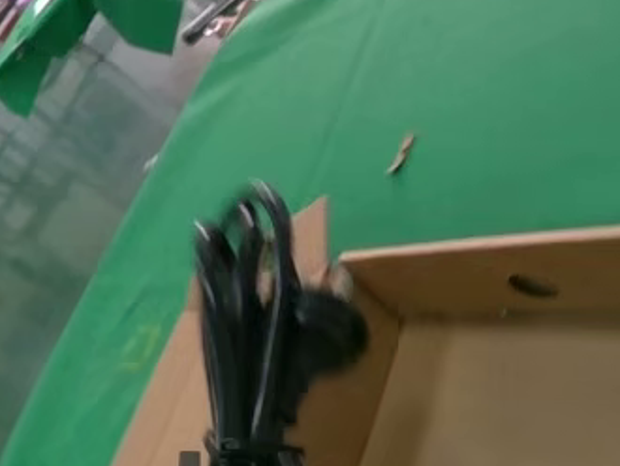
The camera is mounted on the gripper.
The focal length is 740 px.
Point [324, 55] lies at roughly 65 cm from the camera.
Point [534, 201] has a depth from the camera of 39 cm.
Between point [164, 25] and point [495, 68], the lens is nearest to point [495, 68].
